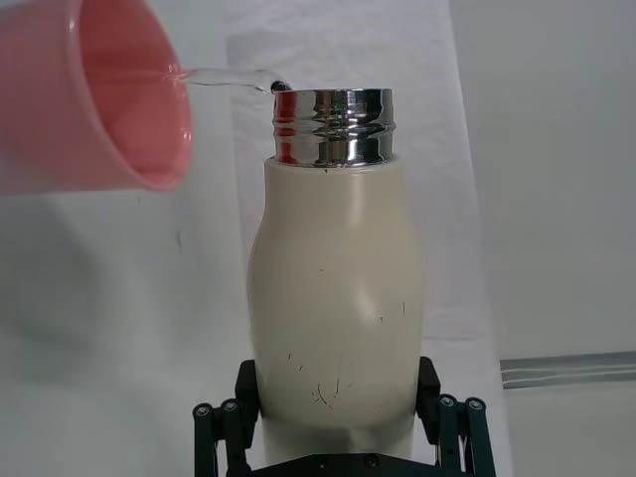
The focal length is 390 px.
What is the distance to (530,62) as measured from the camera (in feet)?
2.35

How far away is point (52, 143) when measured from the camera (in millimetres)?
109

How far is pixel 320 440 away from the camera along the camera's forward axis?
0.479ft

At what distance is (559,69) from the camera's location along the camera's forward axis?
0.71 m

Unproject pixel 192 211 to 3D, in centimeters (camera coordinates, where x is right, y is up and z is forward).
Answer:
(-11.6, 3.0, 34.9)

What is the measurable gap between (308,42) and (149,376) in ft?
1.60

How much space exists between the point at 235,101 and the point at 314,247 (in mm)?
495

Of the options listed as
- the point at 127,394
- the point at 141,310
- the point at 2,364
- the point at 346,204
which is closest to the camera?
the point at 346,204

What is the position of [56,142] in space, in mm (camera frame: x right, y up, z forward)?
(-74, 29, 109)

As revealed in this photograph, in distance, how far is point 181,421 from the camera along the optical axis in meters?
0.29

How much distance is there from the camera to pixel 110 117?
0.16 meters

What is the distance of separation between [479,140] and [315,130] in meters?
0.73

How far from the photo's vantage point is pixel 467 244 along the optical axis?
50.8 centimetres

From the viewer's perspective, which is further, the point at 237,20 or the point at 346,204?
the point at 237,20

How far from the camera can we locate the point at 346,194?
0.395ft

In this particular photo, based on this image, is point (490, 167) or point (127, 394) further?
point (490, 167)

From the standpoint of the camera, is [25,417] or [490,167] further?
[490,167]

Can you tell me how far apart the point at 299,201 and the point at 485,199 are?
2.330 ft

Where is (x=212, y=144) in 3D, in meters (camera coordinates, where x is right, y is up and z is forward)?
(-0.116, 0.106, 0.415)

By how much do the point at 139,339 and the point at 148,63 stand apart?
17.1 centimetres

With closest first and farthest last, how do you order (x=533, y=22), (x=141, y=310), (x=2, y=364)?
1. (x=2, y=364)
2. (x=141, y=310)
3. (x=533, y=22)

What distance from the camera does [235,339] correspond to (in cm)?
41.8
